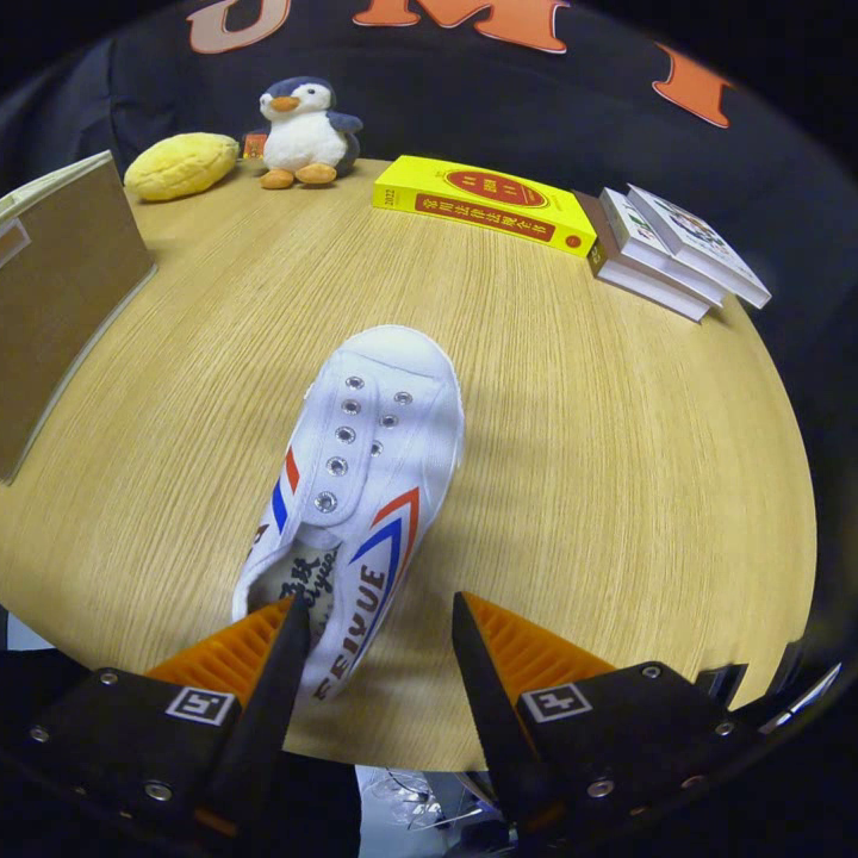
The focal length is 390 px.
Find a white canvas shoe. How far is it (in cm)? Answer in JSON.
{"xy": [373, 451], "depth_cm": 17.9}
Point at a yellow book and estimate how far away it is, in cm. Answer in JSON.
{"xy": [427, 186], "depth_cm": 34.1}
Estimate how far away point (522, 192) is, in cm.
36.3
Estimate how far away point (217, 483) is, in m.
0.215
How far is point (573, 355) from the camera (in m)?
0.281
